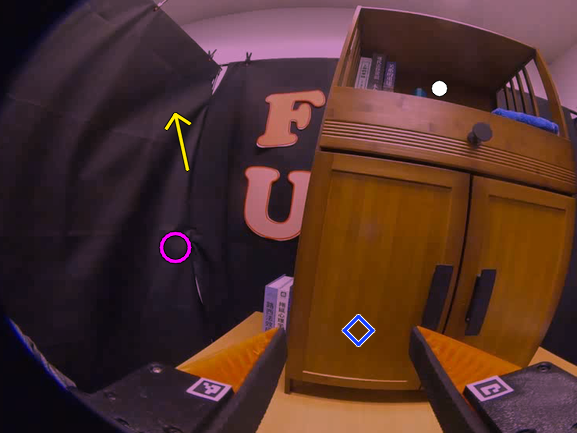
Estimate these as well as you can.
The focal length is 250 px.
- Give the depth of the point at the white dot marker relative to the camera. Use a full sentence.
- The distance from the camera to the point at the white dot marker is 65.9 centimetres.
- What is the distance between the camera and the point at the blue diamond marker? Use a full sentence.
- Along the camera's viewing axis, the point at the blue diamond marker is 39.0 centimetres out.
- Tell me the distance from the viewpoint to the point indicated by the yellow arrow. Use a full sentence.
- From where the picture was taken, the point indicated by the yellow arrow is about 91.5 centimetres away.
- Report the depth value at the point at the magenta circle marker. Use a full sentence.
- The photo places the point at the magenta circle marker at a depth of 98.2 centimetres.
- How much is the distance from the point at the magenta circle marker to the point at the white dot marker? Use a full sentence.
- Measured in 3D, the distance from the point at the magenta circle marker to the point at the white dot marker is 124.7 centimetres.
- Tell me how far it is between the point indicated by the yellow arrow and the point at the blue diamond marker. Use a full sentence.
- From the point indicated by the yellow arrow to the point at the blue diamond marker it is 107.7 centimetres.
